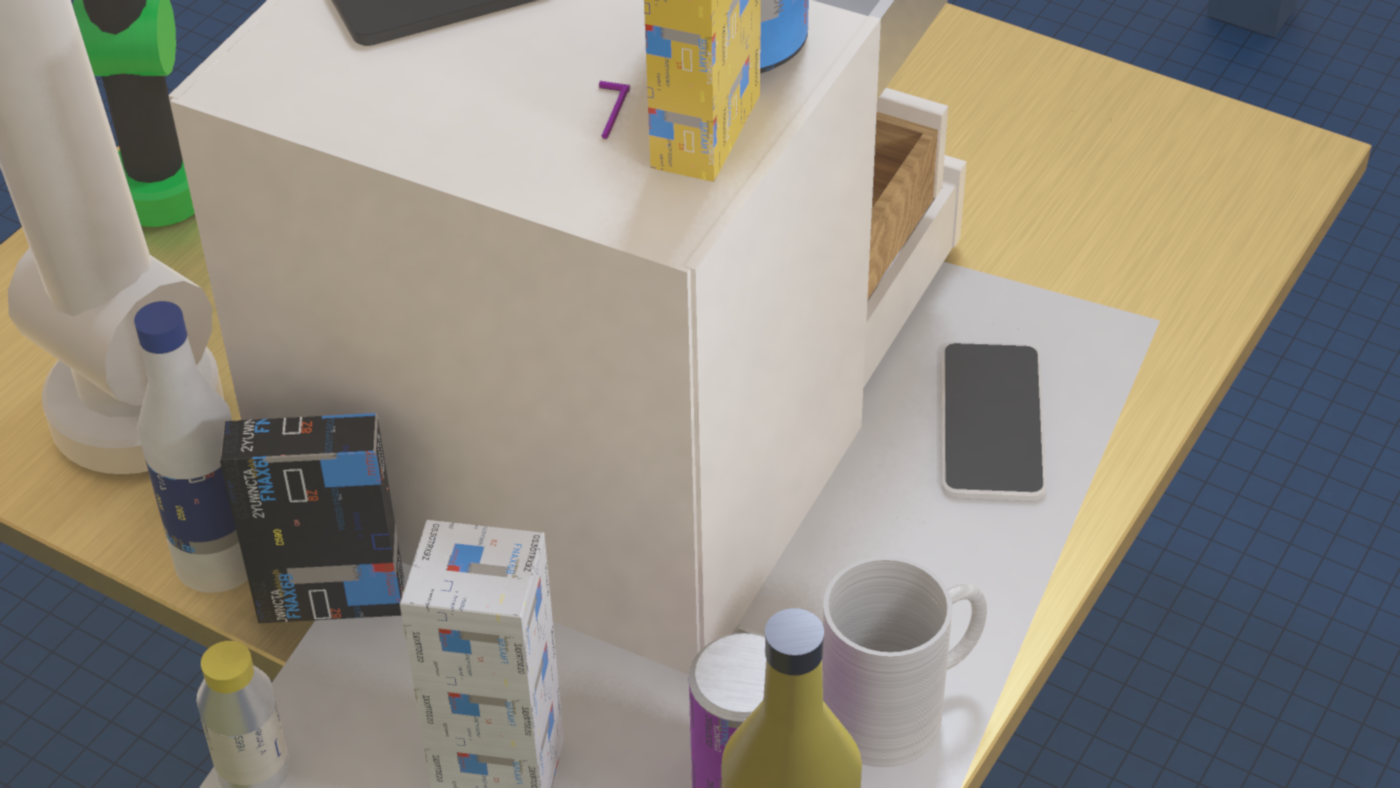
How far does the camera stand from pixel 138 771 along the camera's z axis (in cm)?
224.7

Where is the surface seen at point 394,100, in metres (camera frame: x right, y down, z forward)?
(-0.181, -0.174, 1.409)

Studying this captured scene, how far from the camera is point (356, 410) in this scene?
1.537 meters

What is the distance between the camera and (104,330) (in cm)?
160.1

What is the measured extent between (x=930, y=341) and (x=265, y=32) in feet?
1.879

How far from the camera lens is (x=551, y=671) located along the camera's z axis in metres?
1.454

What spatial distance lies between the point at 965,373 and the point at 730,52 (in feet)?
1.602

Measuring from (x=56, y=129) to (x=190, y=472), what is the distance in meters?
0.233

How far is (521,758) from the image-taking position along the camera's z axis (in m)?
1.436

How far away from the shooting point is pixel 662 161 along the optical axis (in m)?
1.354

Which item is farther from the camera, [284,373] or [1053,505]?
[1053,505]

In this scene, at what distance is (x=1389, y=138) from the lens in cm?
286.7

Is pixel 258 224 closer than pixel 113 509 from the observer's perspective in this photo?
Yes

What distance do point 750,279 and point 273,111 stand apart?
0.299 m

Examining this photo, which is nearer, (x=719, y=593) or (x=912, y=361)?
(x=719, y=593)

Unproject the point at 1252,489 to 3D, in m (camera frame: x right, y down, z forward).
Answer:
(0.576, 0.100, 2.474)

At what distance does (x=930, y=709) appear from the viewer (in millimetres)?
1484
